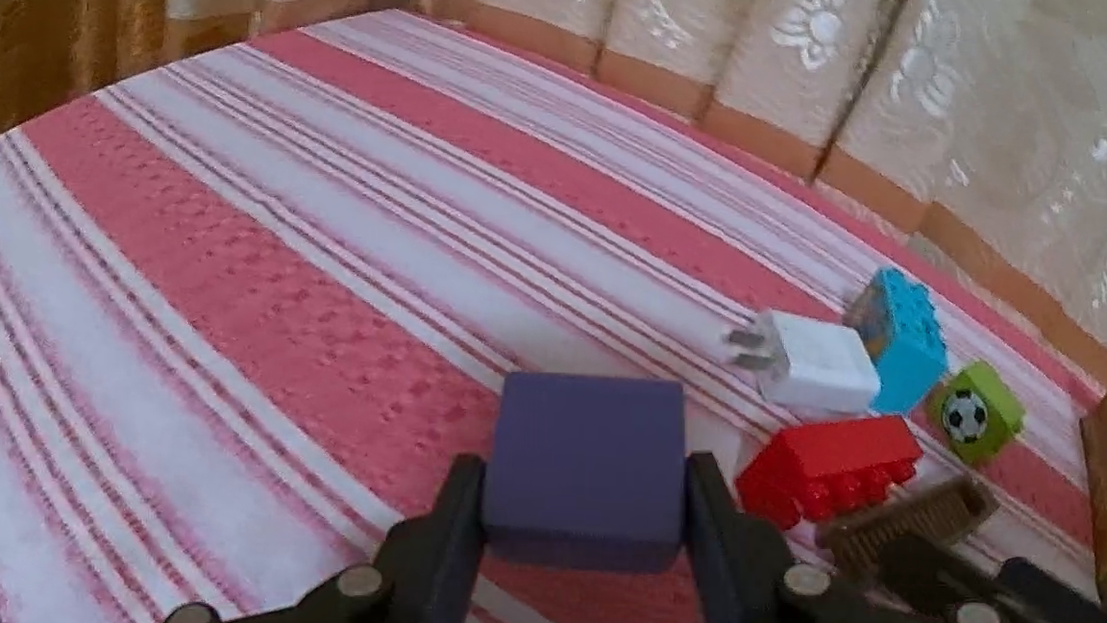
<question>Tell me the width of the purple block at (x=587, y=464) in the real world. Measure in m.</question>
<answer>I'd say 0.038 metres.</answer>
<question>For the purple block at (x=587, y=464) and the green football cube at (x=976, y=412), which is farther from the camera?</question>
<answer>That's the green football cube.</answer>
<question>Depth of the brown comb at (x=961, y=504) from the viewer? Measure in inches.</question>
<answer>Roughly 7.4 inches.</answer>
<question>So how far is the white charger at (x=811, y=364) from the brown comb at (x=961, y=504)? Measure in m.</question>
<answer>I'd say 0.086 metres.</answer>
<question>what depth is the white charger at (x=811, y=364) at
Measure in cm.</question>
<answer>I'd say 21.0 centimetres.</answer>
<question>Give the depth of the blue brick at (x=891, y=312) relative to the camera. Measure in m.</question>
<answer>Its depth is about 0.234 metres.</answer>
